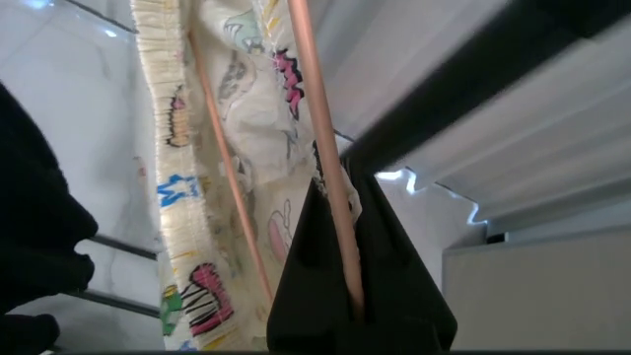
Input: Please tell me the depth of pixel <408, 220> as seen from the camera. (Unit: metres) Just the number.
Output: 1.377
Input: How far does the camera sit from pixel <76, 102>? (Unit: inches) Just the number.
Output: 40.6
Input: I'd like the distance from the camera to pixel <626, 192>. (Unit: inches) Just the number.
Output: 42.1
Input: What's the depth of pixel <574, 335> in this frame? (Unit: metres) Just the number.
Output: 0.885
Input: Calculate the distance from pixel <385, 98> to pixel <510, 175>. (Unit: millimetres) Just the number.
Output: 635
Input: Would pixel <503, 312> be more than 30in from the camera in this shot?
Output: Yes.
